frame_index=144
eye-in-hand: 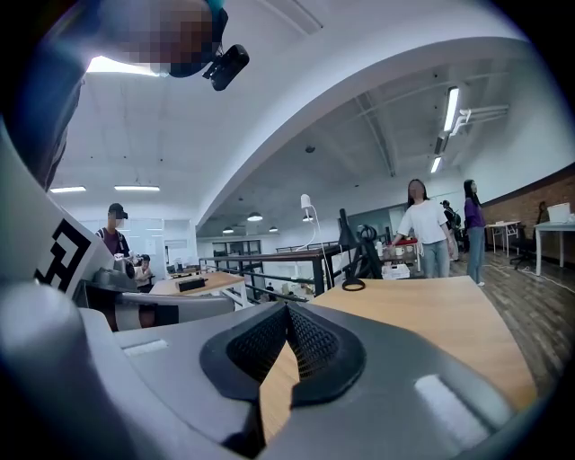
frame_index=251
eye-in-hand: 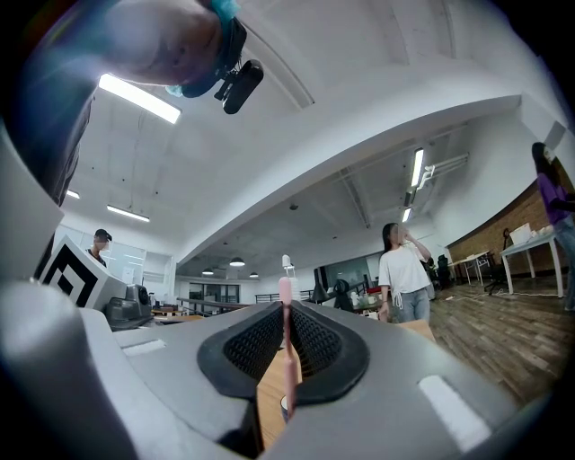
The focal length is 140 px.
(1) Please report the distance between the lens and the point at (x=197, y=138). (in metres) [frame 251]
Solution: Approx. 1.94m
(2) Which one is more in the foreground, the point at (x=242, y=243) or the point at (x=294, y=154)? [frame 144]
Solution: The point at (x=294, y=154)
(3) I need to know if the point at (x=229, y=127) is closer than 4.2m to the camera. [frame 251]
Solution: Yes
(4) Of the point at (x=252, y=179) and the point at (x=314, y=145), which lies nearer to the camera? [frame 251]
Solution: The point at (x=314, y=145)
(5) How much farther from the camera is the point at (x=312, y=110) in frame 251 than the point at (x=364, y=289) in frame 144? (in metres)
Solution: 0.79m
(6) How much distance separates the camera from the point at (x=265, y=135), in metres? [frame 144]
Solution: Approx. 1.24m
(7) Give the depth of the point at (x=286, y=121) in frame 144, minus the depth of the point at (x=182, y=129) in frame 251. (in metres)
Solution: -0.70m
